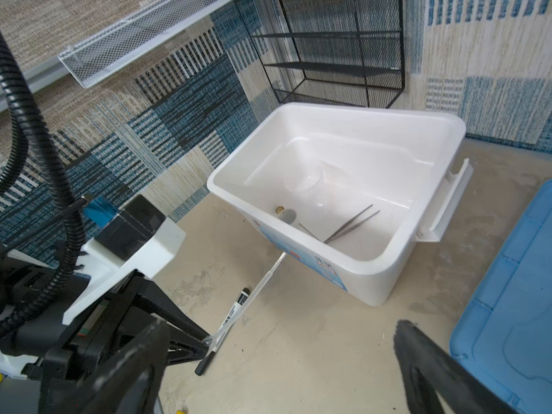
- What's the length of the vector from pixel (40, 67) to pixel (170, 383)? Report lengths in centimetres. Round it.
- Approximately 59 centimetres
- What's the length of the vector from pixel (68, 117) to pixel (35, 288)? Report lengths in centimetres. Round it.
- Approximately 49 centimetres
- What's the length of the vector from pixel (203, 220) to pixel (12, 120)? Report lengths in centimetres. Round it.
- Approximately 49 centimetres
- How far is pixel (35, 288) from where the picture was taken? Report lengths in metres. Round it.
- Approximately 0.18 metres
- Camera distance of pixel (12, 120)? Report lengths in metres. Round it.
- Approximately 0.15 metres
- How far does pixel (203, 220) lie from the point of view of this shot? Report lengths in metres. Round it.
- Approximately 0.63 metres
